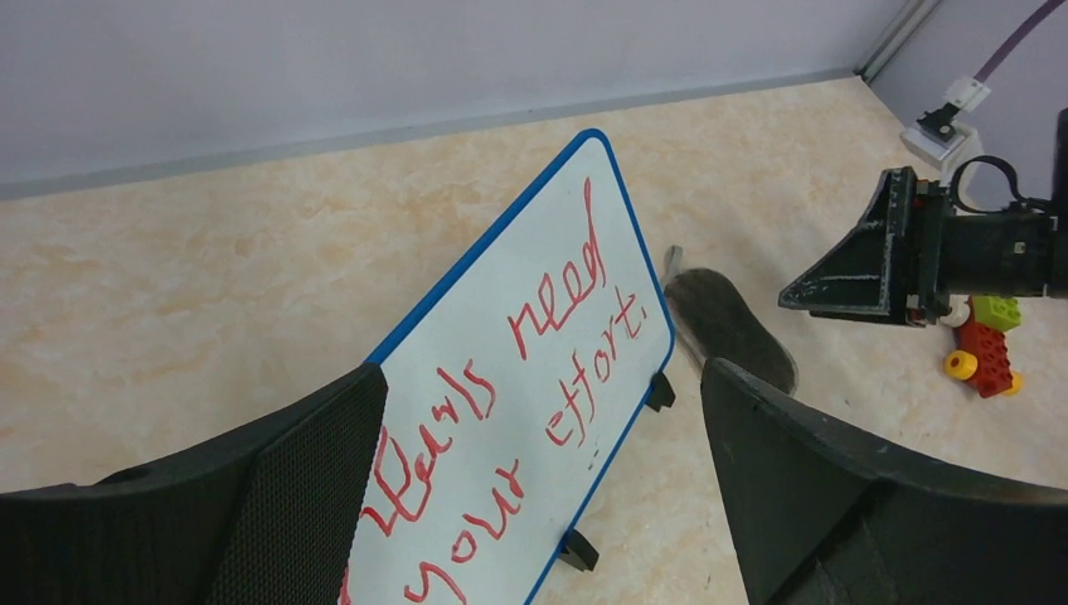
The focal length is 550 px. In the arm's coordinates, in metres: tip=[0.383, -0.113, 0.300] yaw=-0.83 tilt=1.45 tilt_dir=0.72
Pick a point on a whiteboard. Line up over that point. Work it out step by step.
Whiteboard: pixel (524, 356)
Going straight down, the gripper lands at: (481, 517)
Error right in the picture ~ 0.016 m
Error up in the picture ~ 0.081 m
Picture right, in the arm's axes = (cos(yaw), sin(yaw)) = (cos(-0.83), sin(-0.83)) = (0.675, -0.738)
Picture up, in the arm's axes = (-sin(yaw), cos(yaw)) = (0.738, 0.675)
Move = error right * picture right + error up * picture up = 0.016 * (0.675, -0.738) + 0.081 * (0.738, 0.675) = (0.071, 0.043) m
Goal = tip + move = (0.383, -0.113) + (0.071, 0.043) = (0.454, -0.070) m
Distance to move = sqrt(0.071**2 + 0.043**2) = 0.083 m
Lined up already (within 0.02 m)? 0.083 >= 0.02, so no
